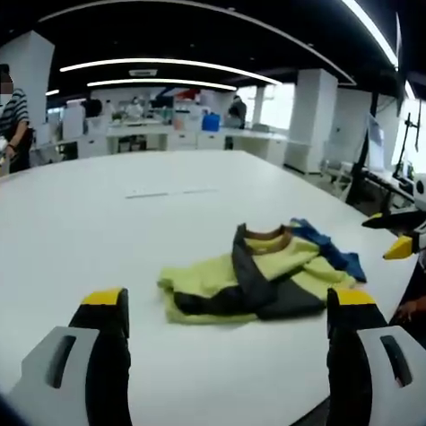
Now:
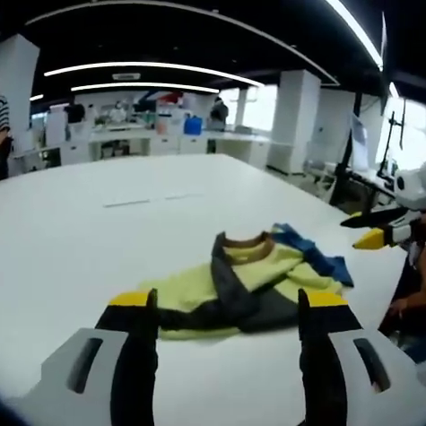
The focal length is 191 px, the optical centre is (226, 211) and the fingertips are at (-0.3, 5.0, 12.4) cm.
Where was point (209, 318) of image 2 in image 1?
[230, 304]
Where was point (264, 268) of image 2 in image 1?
[282, 259]
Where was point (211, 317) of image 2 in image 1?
[232, 303]
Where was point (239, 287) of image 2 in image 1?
[258, 276]
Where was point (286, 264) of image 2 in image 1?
[303, 256]
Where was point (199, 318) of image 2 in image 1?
[220, 304]
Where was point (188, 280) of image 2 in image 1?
[210, 267]
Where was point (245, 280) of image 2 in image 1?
[264, 269]
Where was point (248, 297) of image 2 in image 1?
[267, 286]
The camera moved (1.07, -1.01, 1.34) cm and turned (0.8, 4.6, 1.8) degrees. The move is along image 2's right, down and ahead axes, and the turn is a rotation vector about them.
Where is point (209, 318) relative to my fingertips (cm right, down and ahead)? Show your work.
In image 1: (230, 304)
Lens distortion: too large to triangulate
Depth by eye ≈ 19.9 cm
Right of the camera ≈ -2.0 cm
Down from the camera ≈ 12.7 cm
Offset = (right, down, depth) - fingertips = (-2.0, 12.7, 19.9) - (-0.3, 5.0, 12.4) = (-1.7, 7.7, 7.5) cm
Would closing now pinch that exact spot? no
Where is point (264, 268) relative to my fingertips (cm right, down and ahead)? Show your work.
In image 1: (282, 259)
Lens distortion: small
With the camera's turn undone = (282, 259) rotated by (-0.8, -4.6, -1.8) degrees = (267, 259)
Parallax in y = 259 - 268 = -9 px, too small to triangulate
Depth by eye ≈ 30.2 cm
Right of the camera ≈ 6.2 cm
Down from the camera ≈ 9.5 cm
Offset = (right, down, depth) - fingertips = (6.2, 9.5, 30.2) - (-0.3, 5.0, 12.4) = (6.5, 4.5, 17.8) cm
Would closing now pinch that exact spot? no
